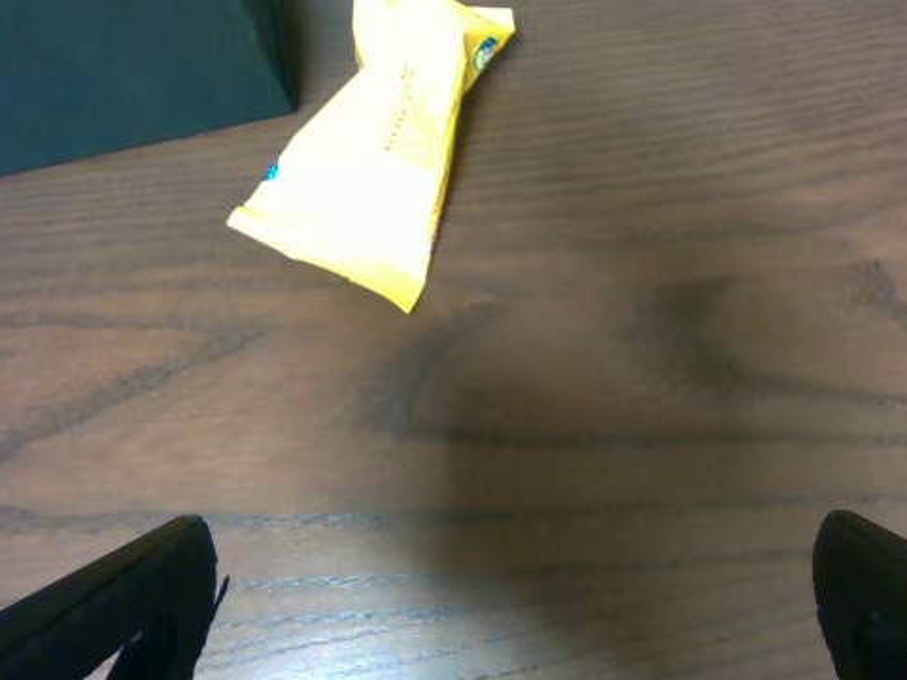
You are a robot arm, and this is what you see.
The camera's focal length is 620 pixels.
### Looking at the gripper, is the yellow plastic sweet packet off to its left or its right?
Left.

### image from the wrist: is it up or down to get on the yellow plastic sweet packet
Up.

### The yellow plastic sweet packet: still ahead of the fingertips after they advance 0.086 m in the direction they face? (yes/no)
Yes.

